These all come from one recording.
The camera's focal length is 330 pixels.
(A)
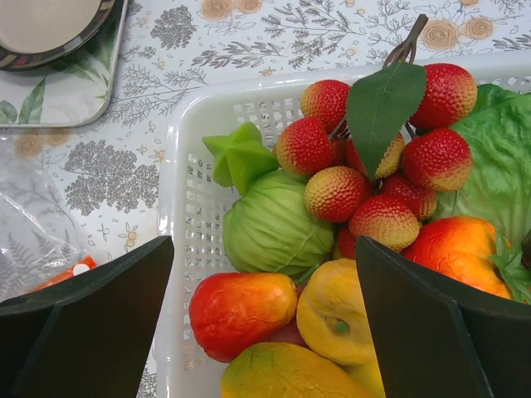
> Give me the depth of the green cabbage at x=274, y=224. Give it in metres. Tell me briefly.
Around 0.227 metres.
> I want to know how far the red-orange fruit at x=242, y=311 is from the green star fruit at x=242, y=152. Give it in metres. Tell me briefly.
roughly 0.104 metres
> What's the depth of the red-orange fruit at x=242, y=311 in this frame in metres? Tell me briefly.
Looks like 0.209 metres.
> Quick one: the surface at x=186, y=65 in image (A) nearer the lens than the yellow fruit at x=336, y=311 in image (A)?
Nope
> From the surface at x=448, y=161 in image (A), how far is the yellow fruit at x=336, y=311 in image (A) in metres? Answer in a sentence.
It comes to 0.104 metres.
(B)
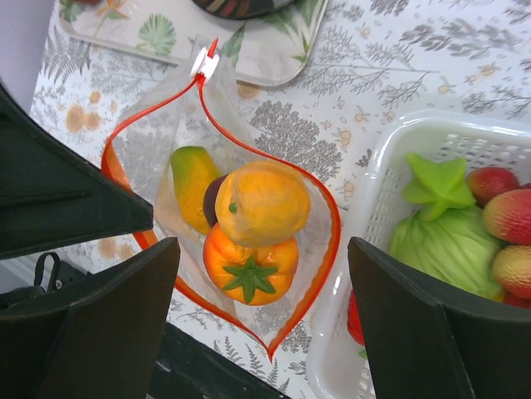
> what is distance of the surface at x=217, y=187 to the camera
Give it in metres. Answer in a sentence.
It's roughly 0.324 metres from the lens.
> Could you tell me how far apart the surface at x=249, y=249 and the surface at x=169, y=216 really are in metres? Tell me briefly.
Around 0.234 metres.
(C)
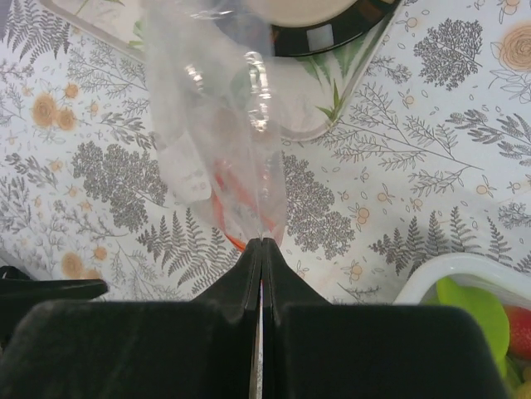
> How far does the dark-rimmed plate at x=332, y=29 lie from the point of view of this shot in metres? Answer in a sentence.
I'd estimate 0.303 metres.
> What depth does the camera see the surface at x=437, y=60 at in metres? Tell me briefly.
Depth: 0.303 metres.
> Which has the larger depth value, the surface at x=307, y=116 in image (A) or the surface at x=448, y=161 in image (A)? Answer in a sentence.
The surface at x=307, y=116 in image (A) is further.
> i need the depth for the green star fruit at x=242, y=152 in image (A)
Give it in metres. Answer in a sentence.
It's about 0.222 metres away.
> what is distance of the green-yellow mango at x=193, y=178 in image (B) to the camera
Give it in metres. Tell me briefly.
Estimated at 0.361 metres.
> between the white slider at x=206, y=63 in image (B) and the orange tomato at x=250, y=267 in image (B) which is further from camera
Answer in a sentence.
The farther one is the orange tomato.
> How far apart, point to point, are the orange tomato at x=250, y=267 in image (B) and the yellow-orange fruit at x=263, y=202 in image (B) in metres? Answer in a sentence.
I get 0.070 metres.
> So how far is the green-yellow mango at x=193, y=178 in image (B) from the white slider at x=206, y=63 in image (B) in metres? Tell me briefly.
Approximately 0.213 metres.
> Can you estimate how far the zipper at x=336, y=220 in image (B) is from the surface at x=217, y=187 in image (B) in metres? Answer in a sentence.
I get 0.139 metres.
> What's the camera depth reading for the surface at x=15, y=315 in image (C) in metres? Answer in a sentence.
The camera is 0.180 metres from the surface at x=15, y=315 in image (C).
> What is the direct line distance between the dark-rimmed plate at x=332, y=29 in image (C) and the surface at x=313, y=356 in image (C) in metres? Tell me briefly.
Just about 0.330 metres.
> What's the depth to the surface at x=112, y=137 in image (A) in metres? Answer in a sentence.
It's roughly 0.382 metres from the lens.
